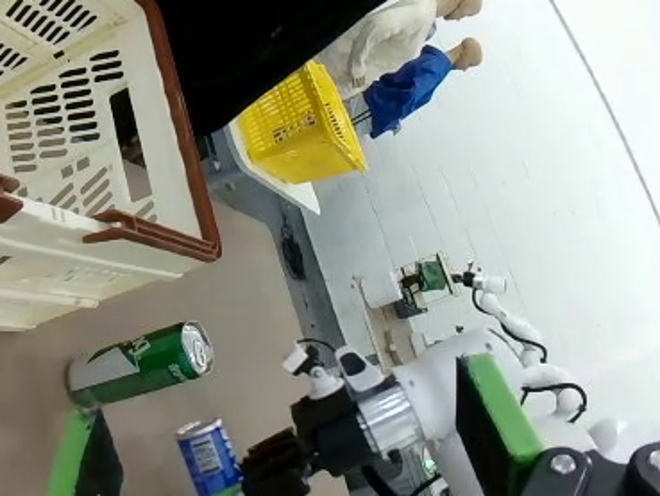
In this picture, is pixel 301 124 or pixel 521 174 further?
pixel 521 174

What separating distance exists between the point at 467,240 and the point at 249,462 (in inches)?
157.00

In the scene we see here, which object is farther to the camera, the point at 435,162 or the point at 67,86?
the point at 435,162

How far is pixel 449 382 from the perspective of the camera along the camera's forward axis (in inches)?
26.55

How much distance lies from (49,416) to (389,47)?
2.530m

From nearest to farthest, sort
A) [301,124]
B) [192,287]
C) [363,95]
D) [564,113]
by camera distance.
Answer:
[192,287], [301,124], [363,95], [564,113]

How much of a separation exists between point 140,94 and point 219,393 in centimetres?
47.2

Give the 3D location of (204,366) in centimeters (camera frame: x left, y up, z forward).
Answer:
(11.0, -10.6, 56.4)

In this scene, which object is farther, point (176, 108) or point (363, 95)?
point (363, 95)

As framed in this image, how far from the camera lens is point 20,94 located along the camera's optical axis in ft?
1.857

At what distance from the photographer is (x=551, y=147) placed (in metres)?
4.330

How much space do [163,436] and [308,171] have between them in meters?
0.914

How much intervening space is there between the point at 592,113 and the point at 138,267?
4389 millimetres

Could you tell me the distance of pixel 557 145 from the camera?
4322 millimetres

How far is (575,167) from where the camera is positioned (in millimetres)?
4270

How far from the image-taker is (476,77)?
454.5cm

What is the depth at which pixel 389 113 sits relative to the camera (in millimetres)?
3634

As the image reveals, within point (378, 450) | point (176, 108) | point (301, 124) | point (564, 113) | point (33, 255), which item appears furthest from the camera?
point (564, 113)

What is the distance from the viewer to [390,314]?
9.754 ft

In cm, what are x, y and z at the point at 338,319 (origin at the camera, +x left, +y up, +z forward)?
(-7.1, -52.8, 475.8)

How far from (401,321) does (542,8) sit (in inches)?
108.89

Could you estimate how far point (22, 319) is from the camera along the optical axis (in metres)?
0.490

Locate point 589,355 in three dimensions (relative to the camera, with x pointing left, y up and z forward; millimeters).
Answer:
(-1762, -743, 4130)
